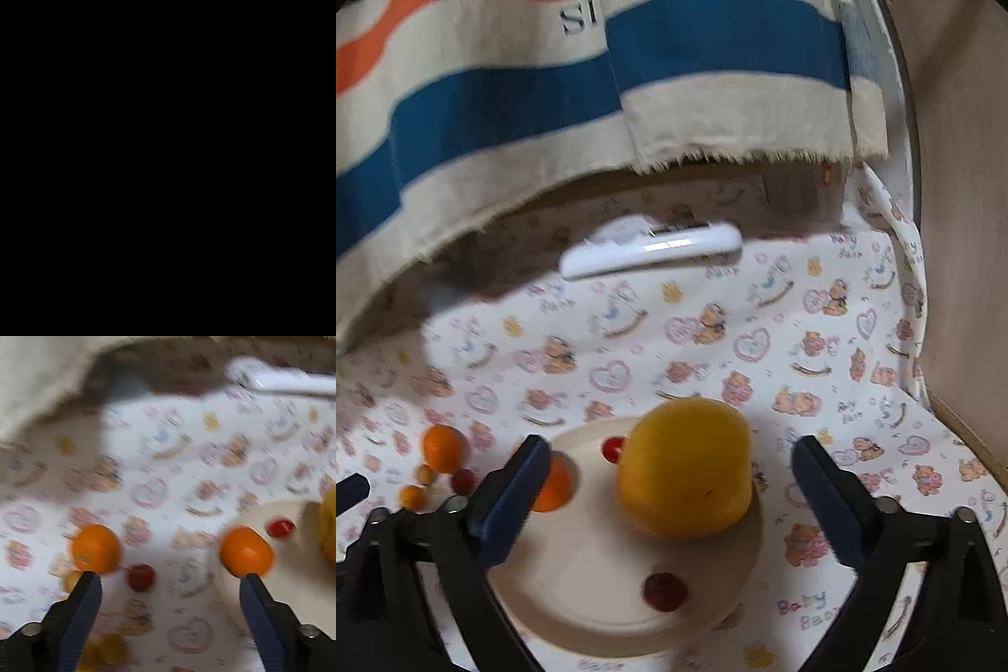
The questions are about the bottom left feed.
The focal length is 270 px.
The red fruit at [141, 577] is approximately 2.6 cm in width.
